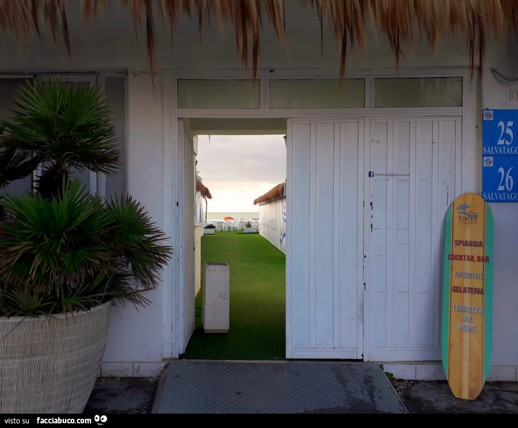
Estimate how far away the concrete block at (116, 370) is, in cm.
341.6
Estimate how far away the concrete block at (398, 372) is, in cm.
341.6
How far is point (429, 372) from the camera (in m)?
3.42
